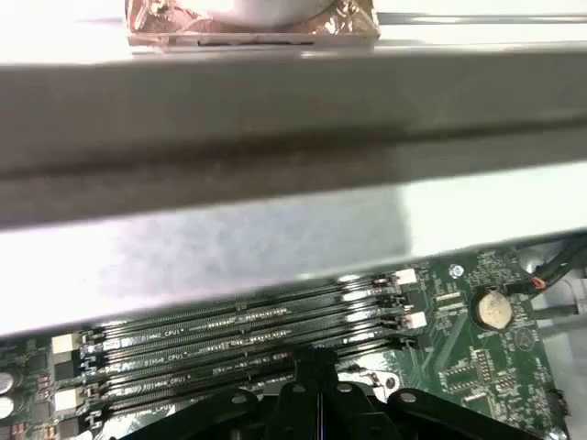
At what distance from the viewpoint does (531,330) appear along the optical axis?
0.20 meters

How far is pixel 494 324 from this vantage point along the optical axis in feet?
0.63

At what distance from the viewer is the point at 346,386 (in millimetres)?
119

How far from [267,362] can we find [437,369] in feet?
0.29

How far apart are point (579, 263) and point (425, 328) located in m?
0.13

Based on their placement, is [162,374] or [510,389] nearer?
[162,374]

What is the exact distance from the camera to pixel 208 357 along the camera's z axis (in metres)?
0.16

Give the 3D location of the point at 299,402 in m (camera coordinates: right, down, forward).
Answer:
(0.002, 0.051, 0.104)

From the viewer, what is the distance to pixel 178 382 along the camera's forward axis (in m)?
0.16

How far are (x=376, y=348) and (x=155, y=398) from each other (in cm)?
10.5

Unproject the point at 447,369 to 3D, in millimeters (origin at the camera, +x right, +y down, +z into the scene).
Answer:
(80, 76, 188)

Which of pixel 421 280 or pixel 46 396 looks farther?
pixel 421 280

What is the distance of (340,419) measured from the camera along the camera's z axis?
98 mm

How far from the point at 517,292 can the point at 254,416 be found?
0.559ft

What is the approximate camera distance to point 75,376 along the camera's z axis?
0.14 m

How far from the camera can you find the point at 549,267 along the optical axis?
22.4 centimetres

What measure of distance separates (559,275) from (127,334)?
24.6 centimetres

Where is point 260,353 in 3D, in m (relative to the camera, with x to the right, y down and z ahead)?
(-0.015, 0.060, 0.169)

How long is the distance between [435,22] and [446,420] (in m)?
0.26

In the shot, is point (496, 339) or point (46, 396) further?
point (496, 339)

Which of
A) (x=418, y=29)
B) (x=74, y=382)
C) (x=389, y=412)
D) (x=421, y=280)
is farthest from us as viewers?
(x=418, y=29)

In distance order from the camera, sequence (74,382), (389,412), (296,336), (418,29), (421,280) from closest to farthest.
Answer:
(389,412)
(74,382)
(296,336)
(421,280)
(418,29)

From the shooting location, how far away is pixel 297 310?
17.6cm
